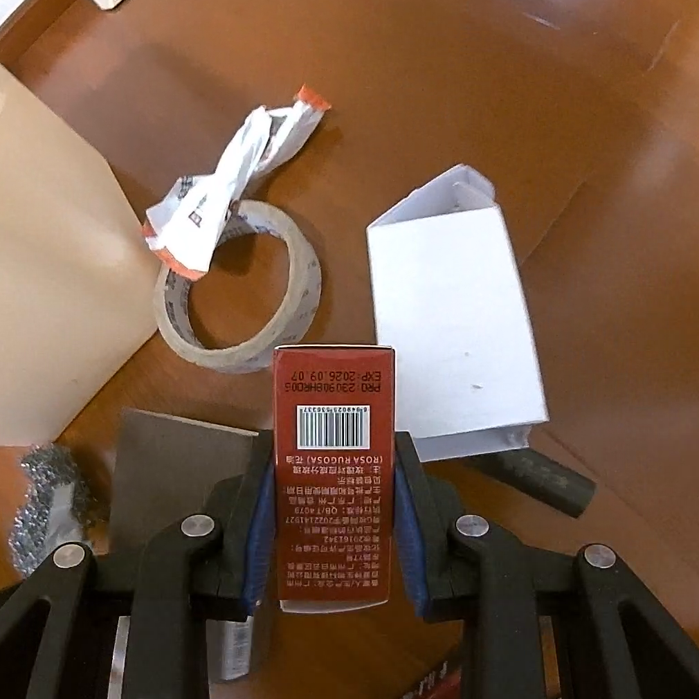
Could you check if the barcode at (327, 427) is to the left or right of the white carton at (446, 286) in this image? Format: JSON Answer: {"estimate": "left"}
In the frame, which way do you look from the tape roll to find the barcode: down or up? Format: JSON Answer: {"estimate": "down"}
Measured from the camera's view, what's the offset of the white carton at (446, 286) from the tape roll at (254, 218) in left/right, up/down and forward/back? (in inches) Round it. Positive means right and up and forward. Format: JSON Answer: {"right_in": 3, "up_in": -2, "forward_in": -3}
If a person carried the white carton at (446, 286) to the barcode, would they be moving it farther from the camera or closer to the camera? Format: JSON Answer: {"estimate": "closer"}
